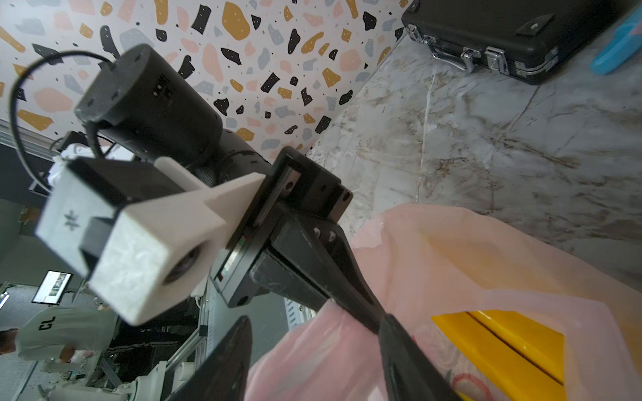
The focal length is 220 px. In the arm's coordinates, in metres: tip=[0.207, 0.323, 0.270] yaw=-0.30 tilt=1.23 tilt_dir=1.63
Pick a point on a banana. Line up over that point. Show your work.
Banana: at (488, 349)
Where the gripper would land: (469, 353)
Error right in the image: about 0.017 m
Error up in the image: about 0.003 m
Image right, in the arm's axes = (cos(yaw), sin(yaw)) = (cos(-0.30), sin(-0.30)) = (0.955, -0.296)
Image up, in the arm's axes = (-sin(yaw), cos(yaw)) = (0.296, 0.955)
Move = error right * image right + error up * image up = 0.017 * (0.955, -0.296) + 0.003 * (0.296, 0.955) = (0.017, -0.002) m
New position = tip + move = (0.207, 0.323) + (0.017, -0.002) = (0.224, 0.321) m
Distance to move = sqrt(0.017^2 + (-0.002)^2) = 0.017 m
Lined up already (within 0.02 m)? 0.017 < 0.02, so yes
